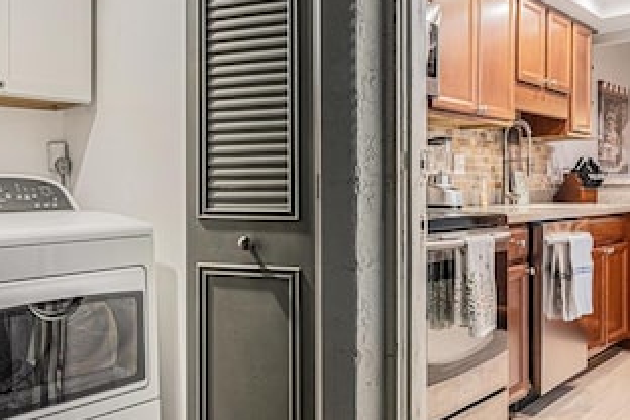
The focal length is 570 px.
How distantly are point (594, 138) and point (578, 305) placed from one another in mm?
2243

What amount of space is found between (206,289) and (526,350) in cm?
195

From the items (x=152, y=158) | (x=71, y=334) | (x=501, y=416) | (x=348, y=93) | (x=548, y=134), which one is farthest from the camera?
(x=548, y=134)

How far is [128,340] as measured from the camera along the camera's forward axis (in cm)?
181

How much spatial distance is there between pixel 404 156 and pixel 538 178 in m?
3.23

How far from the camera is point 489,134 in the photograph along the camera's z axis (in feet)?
12.4

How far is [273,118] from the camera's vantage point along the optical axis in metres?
1.27

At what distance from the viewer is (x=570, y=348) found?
10.3 ft

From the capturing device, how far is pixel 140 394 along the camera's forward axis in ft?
6.04

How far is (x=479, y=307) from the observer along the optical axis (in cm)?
222

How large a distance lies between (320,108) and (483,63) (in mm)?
2060

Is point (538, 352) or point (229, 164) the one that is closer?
point (229, 164)

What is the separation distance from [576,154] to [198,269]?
4.05m

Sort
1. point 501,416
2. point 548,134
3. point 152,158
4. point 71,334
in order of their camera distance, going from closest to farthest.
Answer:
point 71,334
point 152,158
point 501,416
point 548,134

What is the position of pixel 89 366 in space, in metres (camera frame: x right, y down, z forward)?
(-0.71, 0.49, 1.71)

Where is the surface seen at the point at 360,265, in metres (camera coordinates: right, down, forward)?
(0.09, 0.12, 1.28)

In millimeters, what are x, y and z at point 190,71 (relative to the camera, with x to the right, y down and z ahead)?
(-304, -335, 1344)

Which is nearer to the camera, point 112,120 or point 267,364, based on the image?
point 267,364

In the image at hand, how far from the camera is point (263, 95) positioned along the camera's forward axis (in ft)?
4.19

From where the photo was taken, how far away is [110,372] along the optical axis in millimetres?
1766

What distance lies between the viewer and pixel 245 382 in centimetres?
134

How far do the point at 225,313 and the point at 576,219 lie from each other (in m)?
2.40

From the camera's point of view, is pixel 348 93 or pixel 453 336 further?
pixel 453 336
